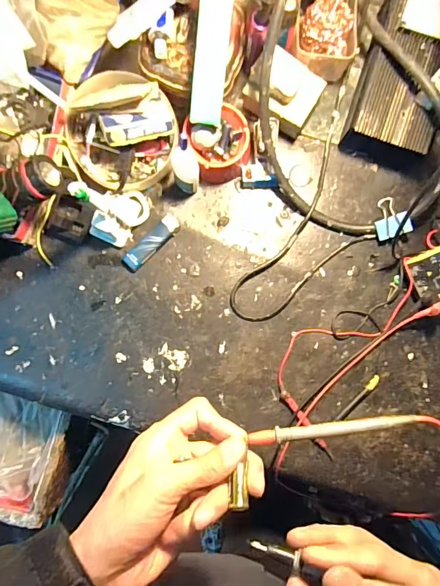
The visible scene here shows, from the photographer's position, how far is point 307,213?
0.533m

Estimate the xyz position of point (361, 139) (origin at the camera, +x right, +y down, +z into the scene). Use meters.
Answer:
(0.180, -0.195, 0.523)

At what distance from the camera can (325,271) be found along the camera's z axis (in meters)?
0.544

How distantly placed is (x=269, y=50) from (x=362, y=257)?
269 millimetres

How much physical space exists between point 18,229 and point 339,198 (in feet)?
1.302

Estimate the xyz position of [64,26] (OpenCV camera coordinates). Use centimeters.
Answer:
(-16.7, -28.9, 47.4)

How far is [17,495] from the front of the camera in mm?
618

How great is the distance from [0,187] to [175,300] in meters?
0.225

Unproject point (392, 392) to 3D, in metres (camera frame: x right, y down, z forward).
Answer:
(0.231, 0.133, 0.539)

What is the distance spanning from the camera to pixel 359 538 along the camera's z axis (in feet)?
0.902

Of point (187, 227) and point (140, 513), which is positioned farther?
point (187, 227)

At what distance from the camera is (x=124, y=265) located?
1.764 ft

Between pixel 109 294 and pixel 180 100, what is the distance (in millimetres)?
255

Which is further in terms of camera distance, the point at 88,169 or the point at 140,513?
the point at 88,169

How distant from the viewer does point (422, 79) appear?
46.5 cm

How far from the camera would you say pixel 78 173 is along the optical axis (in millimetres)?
516

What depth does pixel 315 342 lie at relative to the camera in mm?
541

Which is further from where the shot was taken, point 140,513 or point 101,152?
point 101,152

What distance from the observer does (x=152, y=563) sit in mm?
283

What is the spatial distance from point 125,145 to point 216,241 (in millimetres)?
154

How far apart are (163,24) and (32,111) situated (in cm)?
18.9
